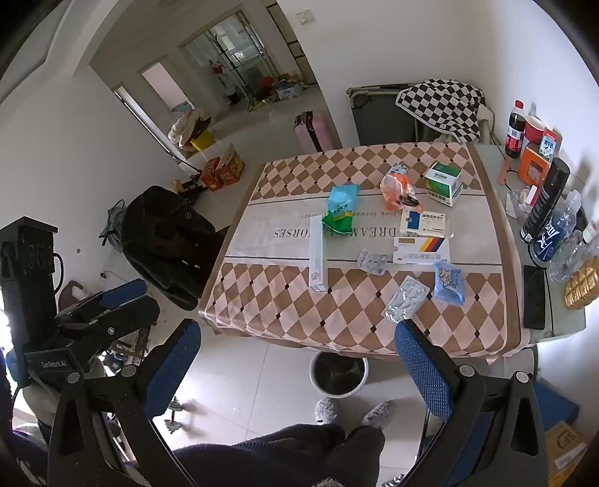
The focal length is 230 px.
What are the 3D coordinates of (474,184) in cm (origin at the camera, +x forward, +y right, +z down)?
(53.5, 54.6, -22.0)

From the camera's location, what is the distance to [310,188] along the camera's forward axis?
796 mm

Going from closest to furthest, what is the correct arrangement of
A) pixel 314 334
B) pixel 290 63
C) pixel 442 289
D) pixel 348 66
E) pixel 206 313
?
pixel 442 289 < pixel 314 334 < pixel 206 313 < pixel 348 66 < pixel 290 63

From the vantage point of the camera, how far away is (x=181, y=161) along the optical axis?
10.899ft

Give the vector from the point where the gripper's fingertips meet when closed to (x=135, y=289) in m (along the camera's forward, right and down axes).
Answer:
(0.086, -0.184, 0.001)

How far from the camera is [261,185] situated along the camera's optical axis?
92.3 cm

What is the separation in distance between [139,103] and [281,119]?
2.482m

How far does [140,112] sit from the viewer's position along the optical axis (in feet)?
8.423

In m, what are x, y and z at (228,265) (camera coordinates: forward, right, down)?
(0.766, -0.233, 0.029)

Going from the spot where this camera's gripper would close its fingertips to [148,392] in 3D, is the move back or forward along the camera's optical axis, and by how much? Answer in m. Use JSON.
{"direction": "back", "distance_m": 0.064}

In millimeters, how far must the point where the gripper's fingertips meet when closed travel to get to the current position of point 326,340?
430

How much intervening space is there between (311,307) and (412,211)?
377 millimetres

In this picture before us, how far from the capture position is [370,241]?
0.598 metres

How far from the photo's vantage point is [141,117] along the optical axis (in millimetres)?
2617

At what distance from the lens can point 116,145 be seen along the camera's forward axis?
1.911 metres

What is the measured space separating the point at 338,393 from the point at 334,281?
58.4 centimetres

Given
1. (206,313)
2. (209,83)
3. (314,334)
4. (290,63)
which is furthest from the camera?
(209,83)

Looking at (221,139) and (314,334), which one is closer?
(314,334)

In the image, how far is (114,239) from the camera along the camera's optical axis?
65.53 inches

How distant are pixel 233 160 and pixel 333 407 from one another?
2481mm

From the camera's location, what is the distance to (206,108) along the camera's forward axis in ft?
12.712

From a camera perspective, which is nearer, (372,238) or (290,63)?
(372,238)

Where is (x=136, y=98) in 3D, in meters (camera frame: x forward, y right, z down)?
(2.461, -2.660, -2.612)

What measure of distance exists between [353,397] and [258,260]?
0.890m

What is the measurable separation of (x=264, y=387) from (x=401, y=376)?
0.797 metres

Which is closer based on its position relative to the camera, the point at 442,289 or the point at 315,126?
the point at 442,289

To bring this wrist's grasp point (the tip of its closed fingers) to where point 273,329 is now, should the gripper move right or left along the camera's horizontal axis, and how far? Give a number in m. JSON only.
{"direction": "left", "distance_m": 0.064}
